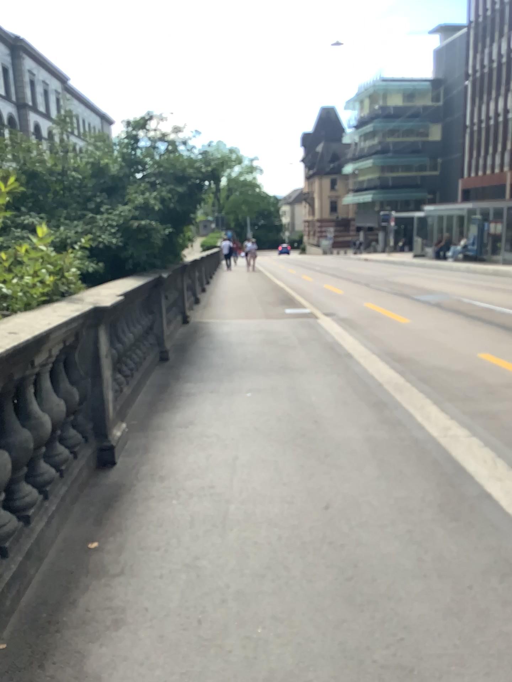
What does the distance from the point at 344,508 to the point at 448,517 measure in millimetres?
525

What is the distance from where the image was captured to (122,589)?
2301 mm

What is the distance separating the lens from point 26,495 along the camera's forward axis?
240 cm

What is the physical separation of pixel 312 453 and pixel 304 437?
0.29m

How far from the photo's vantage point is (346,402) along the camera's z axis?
15.5 ft

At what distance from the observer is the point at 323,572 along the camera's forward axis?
2400mm

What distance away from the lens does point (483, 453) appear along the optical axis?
3.74 meters

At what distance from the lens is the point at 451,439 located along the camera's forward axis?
3.95m

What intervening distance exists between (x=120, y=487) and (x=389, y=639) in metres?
1.79

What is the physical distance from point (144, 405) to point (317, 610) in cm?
294

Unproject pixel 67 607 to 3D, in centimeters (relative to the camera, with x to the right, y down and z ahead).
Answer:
(-73, 107, 219)

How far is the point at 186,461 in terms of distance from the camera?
3607 mm

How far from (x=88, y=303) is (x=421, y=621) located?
7.94 feet

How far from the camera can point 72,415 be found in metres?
3.18

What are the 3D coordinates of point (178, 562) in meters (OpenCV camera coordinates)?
(-0.34, 1.01, 2.49)

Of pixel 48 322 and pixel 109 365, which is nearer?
pixel 48 322

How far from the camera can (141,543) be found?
264 centimetres

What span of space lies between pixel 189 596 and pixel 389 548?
0.94 metres

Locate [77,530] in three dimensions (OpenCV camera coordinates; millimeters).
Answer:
(-877, 972, 2781)
